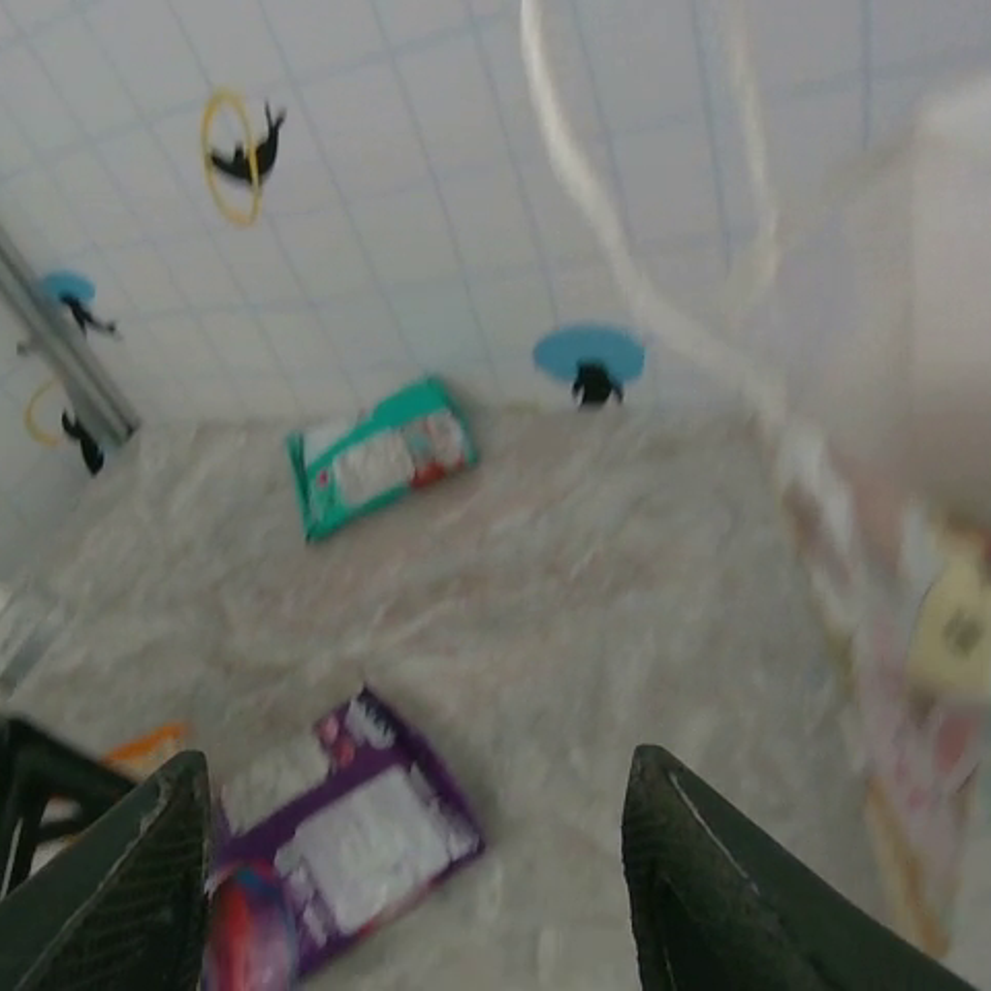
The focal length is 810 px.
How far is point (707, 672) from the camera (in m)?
0.421
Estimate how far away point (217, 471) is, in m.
0.768
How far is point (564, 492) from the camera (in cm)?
56.2
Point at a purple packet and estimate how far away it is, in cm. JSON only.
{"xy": [356, 814], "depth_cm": 40.2}
